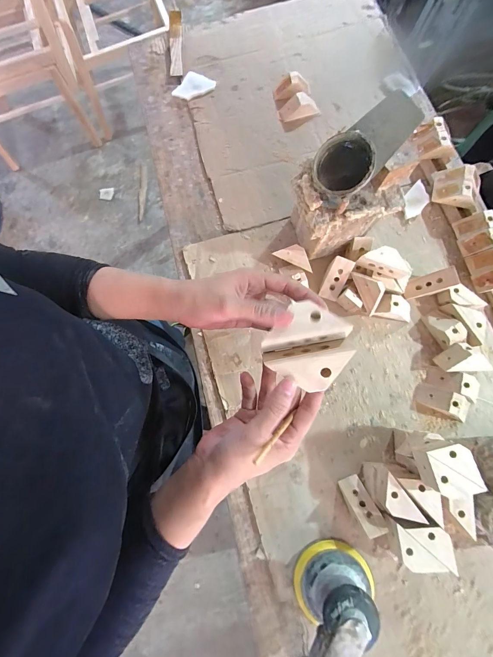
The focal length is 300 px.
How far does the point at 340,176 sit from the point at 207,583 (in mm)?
1491

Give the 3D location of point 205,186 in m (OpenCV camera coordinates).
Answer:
(-0.094, -0.316, 0.623)

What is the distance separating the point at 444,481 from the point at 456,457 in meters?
0.04

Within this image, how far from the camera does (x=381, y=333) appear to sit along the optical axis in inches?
23.31

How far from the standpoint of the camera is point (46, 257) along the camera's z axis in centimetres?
32.6

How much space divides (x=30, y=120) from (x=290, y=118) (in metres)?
1.80

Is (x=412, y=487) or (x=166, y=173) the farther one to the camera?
(x=166, y=173)

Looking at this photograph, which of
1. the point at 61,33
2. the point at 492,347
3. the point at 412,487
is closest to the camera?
the point at 412,487

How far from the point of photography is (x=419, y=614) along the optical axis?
1.715ft

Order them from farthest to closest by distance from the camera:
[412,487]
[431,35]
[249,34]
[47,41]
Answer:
[431,35] > [47,41] > [249,34] > [412,487]

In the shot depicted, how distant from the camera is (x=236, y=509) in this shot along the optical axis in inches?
20.76

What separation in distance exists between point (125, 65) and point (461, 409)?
2285 mm

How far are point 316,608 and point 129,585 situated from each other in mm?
331

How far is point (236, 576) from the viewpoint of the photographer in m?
1.24

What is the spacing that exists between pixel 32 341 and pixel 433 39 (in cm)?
241.5

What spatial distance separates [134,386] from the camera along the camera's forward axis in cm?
31.1

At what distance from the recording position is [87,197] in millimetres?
1519

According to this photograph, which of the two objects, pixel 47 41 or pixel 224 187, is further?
pixel 47 41

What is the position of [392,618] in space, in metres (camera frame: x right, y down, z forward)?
(0.218, 0.444, 0.525)

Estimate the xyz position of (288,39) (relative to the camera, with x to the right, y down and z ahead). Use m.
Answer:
(0.100, -0.727, 0.703)

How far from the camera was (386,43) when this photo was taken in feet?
2.41

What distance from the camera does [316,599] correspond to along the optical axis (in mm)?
483

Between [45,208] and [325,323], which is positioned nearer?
[325,323]
